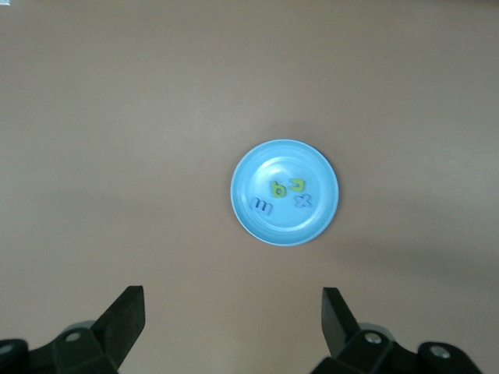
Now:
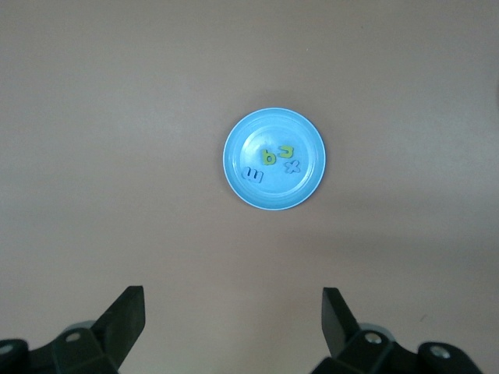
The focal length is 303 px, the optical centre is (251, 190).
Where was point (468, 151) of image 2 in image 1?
out of view
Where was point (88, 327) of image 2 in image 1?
on the gripper
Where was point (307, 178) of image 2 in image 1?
[318, 213]
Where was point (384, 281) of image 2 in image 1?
[396, 333]
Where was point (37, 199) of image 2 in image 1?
[54, 211]
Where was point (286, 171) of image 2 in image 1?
[296, 205]
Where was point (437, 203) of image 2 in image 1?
[463, 254]
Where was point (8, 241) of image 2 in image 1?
[27, 249]
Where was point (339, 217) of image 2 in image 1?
[350, 258]
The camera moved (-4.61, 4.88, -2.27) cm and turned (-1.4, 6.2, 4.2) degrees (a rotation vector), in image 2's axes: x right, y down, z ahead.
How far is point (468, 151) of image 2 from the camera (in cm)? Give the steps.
Match in image 1: out of view, so can't triangulate
Estimated depth ≈ 58.6 cm
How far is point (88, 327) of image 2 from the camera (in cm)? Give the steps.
Match in image 1: it moves with the camera, so can't triangulate
Estimated depth ≈ 11.4 cm
